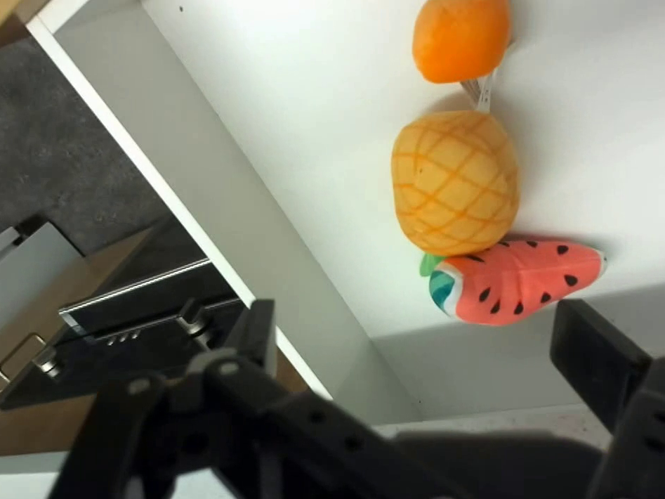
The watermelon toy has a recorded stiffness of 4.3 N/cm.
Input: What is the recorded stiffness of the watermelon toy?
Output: The recorded stiffness of the watermelon toy is 4.3 N/cm.
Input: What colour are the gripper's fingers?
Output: The gripper's fingers are black.
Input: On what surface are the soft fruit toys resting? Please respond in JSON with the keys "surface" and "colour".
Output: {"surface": "flat base with a raised side", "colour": "white"}
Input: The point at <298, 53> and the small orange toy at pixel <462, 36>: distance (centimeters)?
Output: 12.7 centimetres or so.
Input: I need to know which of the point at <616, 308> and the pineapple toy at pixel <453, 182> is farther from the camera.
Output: The point at <616, 308>.
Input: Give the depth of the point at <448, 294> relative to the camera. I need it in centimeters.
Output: Roughly 34.2 centimetres from the viewpoint.
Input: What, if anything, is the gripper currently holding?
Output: Nothing
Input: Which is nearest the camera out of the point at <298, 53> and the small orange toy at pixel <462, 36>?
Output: Should be the small orange toy at pixel <462, 36>.
